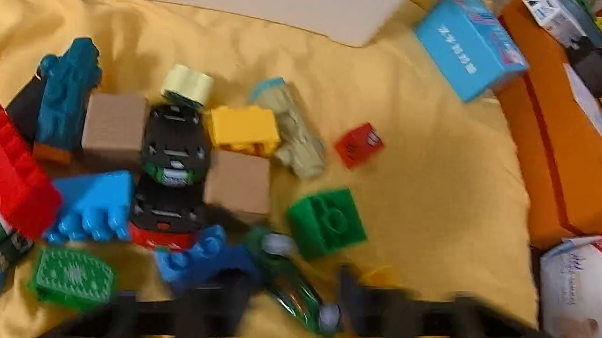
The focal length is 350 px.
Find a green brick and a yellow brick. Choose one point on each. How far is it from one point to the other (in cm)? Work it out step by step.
Green brick: pixel (328, 223), depth ≈ 17.4 cm
Yellow brick: pixel (244, 127), depth ≈ 16.6 cm
Offset in the image plane ≈ 6.3 cm
Depth offset = 17.4 - 16.6 = 0.8 cm
Total distance = sqrt(offset in the image plane^2 + depth offset^2) = sqrt(6.3^2 + 0.8^2) = 6.4 cm
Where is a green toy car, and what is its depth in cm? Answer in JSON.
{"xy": [290, 288], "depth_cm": 14.7}
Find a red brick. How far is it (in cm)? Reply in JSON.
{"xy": [8, 169], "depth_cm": 10.0}
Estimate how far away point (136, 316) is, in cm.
8.2
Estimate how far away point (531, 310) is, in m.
0.225
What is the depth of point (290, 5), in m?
0.222
